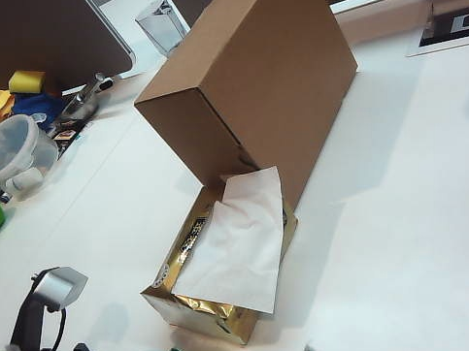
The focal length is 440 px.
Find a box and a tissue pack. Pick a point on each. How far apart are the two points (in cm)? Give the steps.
Box: pixel (245, 98), depth ≈ 39.4 cm
Tissue pack: pixel (225, 321), depth ≈ 35.2 cm
Gap in the image plane ≈ 18.7 cm
Depth gap = 39.4 − 35.2 = 4.2 cm
Straight-line distance = √(gap in the image plane² + depth gap²) = √(18.7² + 4.2²) = 19.2 cm
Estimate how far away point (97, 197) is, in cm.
71.9
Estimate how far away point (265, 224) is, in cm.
38.3
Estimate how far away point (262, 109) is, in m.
0.412
